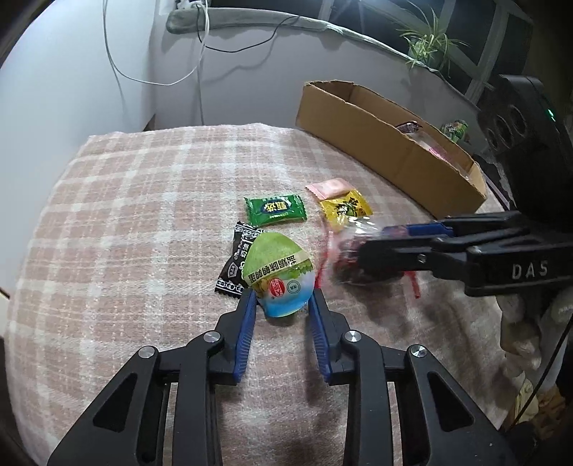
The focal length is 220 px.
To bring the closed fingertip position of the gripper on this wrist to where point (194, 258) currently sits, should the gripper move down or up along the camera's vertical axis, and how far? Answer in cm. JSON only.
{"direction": "up", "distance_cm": 2.2}

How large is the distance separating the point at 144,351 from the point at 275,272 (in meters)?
0.076

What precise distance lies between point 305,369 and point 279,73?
2.206ft

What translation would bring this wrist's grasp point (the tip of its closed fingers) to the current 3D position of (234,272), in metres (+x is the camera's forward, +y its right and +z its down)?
(-0.003, -0.028, -0.014)

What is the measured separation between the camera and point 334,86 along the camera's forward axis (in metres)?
0.282

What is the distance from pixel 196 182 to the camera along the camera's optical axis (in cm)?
17.1

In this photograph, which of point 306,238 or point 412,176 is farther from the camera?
point 412,176

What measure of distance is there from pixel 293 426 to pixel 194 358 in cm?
6.8

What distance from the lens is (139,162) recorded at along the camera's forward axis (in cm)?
17.5

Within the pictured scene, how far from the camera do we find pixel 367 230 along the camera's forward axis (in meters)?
0.134

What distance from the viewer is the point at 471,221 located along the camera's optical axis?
0.114 meters

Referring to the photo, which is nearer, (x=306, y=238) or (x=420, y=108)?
(x=306, y=238)

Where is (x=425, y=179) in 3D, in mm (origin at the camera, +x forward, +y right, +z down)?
(193, 153, -63)

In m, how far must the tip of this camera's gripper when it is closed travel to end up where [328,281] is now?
0.033

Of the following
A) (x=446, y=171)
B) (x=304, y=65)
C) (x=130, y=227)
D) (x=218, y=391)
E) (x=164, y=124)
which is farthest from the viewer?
(x=164, y=124)

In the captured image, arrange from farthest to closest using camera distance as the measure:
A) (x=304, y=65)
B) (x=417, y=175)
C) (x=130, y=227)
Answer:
(x=304, y=65)
(x=417, y=175)
(x=130, y=227)

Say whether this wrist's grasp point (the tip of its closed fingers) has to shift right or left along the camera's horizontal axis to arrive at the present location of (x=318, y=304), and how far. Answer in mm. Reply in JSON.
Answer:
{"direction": "right", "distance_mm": 18}

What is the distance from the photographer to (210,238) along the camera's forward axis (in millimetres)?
143

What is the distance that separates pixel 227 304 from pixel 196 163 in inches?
5.34

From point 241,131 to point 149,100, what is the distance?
457 millimetres

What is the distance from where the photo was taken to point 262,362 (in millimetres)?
103

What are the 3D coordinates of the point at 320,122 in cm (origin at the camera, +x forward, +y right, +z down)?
(24.0, 4.7, -14.2)

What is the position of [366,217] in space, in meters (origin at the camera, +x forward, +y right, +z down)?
(0.182, 0.073, -0.018)

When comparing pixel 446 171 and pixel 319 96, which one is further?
pixel 319 96

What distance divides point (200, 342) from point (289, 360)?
0.179ft

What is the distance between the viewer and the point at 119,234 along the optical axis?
0.128 metres

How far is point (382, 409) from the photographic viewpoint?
1.69 inches
